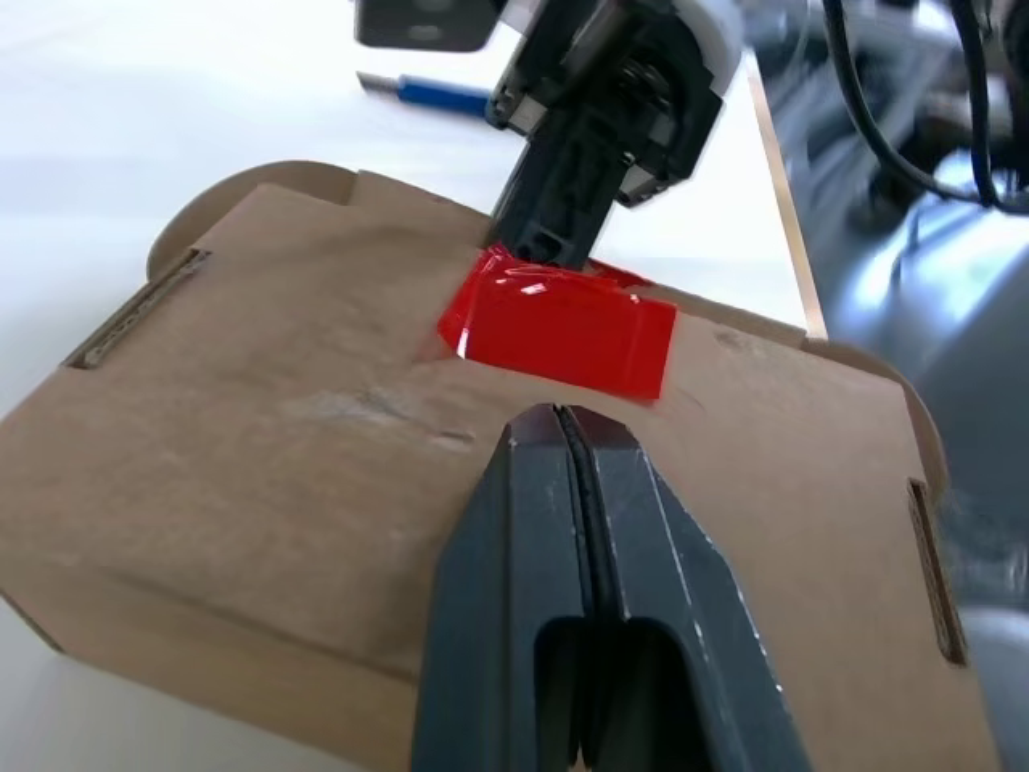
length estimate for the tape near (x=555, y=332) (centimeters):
4
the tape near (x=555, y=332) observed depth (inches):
5
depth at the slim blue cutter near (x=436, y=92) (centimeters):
35
